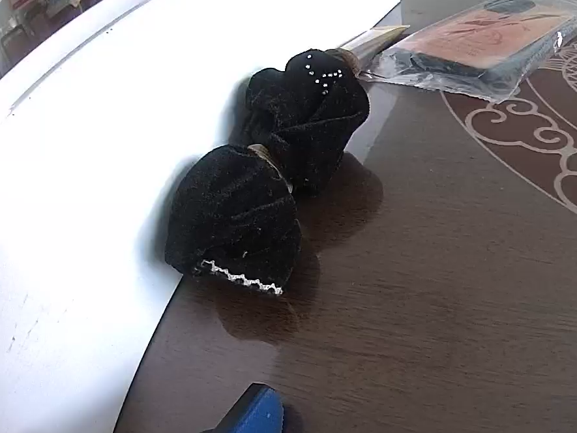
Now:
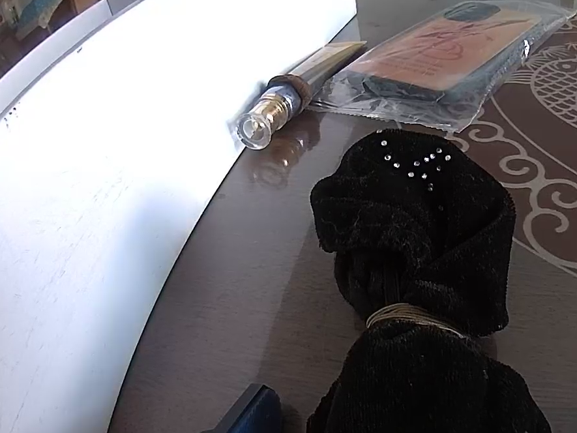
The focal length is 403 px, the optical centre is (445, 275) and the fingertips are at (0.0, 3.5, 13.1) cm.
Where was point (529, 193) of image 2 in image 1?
[559, 158]
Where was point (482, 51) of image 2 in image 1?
[519, 39]
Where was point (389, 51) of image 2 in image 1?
[435, 34]
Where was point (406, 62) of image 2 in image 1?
[450, 44]
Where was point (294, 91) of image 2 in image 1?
[344, 63]
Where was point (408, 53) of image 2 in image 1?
[452, 36]
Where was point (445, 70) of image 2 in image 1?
[486, 53]
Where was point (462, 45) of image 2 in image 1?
[501, 33]
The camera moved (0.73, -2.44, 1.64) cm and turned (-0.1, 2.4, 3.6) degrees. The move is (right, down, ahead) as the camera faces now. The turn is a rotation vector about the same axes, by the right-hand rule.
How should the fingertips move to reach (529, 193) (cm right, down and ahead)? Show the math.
Match in image 1: (559, 158)
Lens distortion: too large to triangulate
Estimated depth ≈ 16.8 cm
Right of the camera = (x - centre x) × depth / focal length = (529 - 445) × 16.8 / 403 = 3.5 cm
Down from the camera = (y - centre y) × depth / focal length = (193 - 275) × 16.8 / 403 = -3.4 cm
Offset = (right, down, depth) - fingertips = (3.5, -3.4, 16.8) - (0.0, 3.5, 13.1) = (3.5, -6.9, 3.7) cm
Would the fingertips close on that exact spot? no
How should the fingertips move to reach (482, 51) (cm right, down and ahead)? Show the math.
Match in image 1: (519, 39)
Lens distortion: too large to triangulate
Estimated depth ≈ 22.6 cm
Right of the camera ≈ 2.3 cm
Down from the camera ≈ -14.2 cm
Offset = (right, down, depth) - fingertips = (2.3, -14.2, 22.6) - (0.0, 3.5, 13.1) = (2.3, -17.7, 9.5) cm
Would the fingertips close on that exact spot? no
